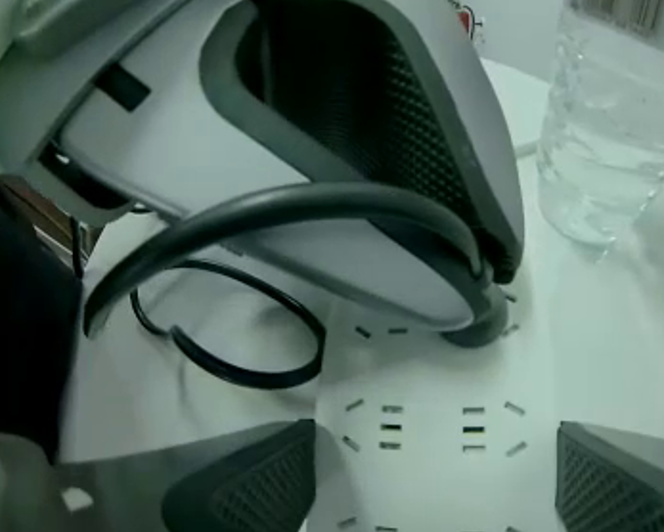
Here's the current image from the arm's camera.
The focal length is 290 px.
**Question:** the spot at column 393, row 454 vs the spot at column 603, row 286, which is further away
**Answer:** spot at column 603, row 286

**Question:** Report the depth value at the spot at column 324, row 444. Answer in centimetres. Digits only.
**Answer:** 7.4

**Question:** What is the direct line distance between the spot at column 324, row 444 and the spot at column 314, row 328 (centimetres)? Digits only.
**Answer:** 8.1

